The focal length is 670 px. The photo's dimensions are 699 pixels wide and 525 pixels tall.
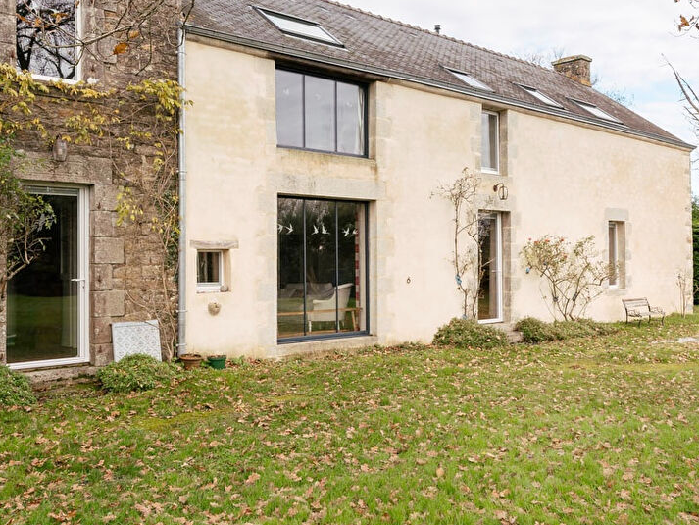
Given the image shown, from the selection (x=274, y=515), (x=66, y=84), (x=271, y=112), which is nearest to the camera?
(x=274, y=515)

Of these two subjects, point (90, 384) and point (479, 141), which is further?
point (479, 141)

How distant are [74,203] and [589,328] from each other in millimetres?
9790

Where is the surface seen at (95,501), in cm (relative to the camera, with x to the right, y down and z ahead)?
(-163, 155, 447)

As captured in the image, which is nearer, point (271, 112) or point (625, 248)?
point (271, 112)

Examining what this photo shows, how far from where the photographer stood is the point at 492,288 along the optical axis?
13.1 meters

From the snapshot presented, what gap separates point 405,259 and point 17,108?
20.4 ft

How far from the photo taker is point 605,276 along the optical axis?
14.8m

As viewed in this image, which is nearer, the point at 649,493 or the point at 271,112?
the point at 649,493

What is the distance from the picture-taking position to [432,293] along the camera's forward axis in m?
11.8

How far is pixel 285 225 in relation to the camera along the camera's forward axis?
10.2 m

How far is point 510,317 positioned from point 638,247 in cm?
510

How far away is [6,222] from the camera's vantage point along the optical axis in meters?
6.76

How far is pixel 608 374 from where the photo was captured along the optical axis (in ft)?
28.1

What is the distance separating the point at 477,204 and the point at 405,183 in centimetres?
181

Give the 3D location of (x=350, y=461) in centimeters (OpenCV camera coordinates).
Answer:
(3, 152, 517)

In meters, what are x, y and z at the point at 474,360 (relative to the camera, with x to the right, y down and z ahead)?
(1.88, 1.45, 9.87)

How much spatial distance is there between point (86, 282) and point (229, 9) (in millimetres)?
4936

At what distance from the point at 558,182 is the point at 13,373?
1083 centimetres

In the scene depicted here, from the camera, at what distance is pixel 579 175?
14.5m

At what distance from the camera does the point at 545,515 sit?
4.10 m

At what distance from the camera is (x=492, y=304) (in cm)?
1308

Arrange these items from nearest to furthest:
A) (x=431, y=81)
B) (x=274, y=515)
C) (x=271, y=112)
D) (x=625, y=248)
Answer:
(x=274, y=515) → (x=271, y=112) → (x=431, y=81) → (x=625, y=248)
